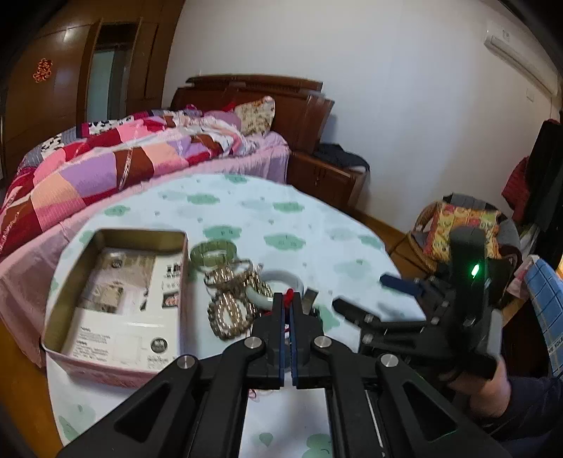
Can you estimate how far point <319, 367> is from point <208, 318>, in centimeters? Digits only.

18.4

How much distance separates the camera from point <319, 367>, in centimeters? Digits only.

6.9

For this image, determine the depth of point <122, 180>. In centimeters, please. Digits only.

65.0

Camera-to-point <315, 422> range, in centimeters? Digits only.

14.8

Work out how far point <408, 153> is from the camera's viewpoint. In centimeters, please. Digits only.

139.9

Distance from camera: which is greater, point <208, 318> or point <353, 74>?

point <353, 74>

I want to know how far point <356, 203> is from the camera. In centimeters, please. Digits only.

179.6

